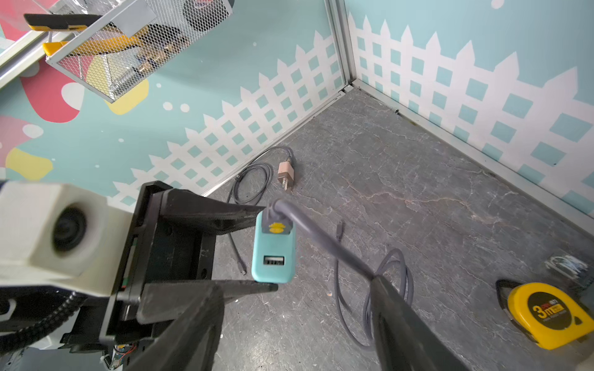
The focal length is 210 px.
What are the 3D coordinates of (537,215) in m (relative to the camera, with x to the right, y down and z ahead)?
(0.352, 0.049, 0.298)

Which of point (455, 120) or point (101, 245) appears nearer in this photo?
point (101, 245)

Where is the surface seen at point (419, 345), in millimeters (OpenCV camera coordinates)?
(38, 46, 62)

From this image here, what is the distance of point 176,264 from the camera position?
0.515ft

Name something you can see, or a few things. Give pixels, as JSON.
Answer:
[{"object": "yellow tape measure", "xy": [545, 314]}]

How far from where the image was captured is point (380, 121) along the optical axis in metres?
0.497

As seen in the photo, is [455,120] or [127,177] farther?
[127,177]

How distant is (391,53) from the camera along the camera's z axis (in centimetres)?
46.4

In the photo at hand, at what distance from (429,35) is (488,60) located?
0.104m

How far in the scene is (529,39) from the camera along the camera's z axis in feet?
0.825

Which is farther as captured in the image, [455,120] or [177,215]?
[455,120]

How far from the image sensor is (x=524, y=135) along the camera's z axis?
313 millimetres

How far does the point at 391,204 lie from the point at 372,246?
0.272ft

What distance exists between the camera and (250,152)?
0.684 m

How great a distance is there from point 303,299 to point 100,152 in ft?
1.865

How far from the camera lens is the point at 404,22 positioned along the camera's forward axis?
1.278 feet

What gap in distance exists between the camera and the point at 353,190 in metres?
0.435

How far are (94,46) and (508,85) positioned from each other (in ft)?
1.927
